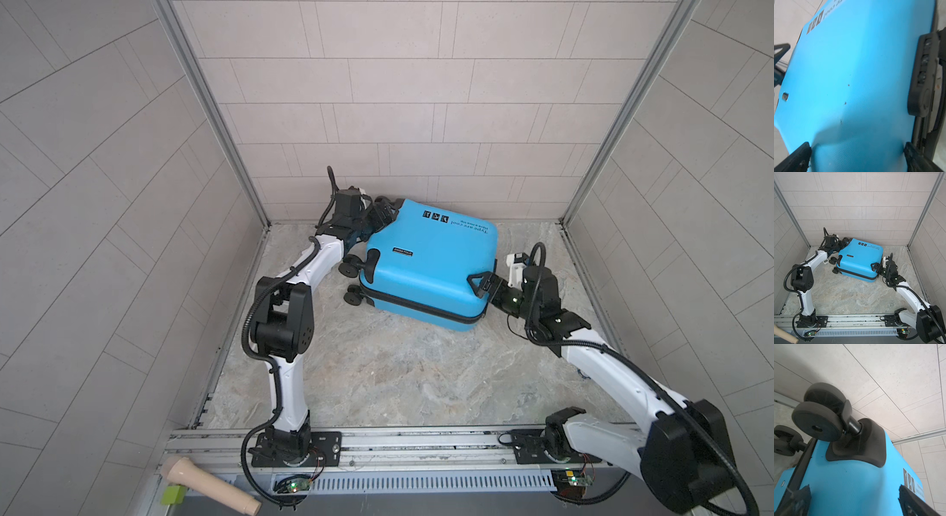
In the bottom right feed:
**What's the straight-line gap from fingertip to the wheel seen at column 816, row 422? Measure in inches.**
Around 2.9 inches

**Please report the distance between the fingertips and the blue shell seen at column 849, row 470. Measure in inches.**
Around 0.7 inches

